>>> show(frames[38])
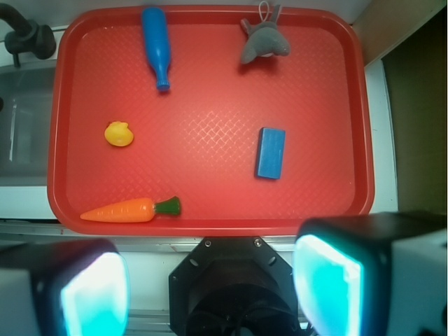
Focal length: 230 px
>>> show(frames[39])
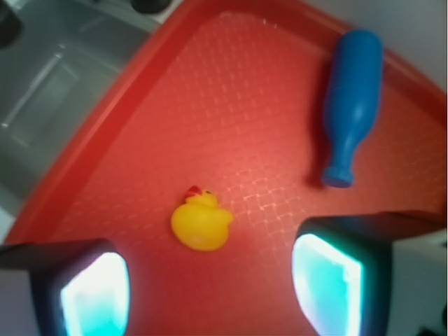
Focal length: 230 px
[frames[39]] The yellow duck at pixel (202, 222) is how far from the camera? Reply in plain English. Maybe 11.8 cm.
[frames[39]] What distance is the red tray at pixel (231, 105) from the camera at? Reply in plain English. Approximately 15.9 cm.
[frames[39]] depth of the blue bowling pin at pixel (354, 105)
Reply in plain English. The depth is 13.1 cm.
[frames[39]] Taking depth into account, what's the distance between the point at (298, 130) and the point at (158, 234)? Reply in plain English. Approximately 11.4 cm.
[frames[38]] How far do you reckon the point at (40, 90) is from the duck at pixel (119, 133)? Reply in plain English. About 15.3 cm apart.
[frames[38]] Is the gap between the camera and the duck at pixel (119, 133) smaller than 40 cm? Yep
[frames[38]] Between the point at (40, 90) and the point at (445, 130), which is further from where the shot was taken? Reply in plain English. The point at (40, 90), it's more distant.
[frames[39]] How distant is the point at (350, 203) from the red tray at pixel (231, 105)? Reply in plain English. That's roughly 10.2 cm.
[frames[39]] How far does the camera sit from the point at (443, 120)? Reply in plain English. Its depth is about 16.3 cm.
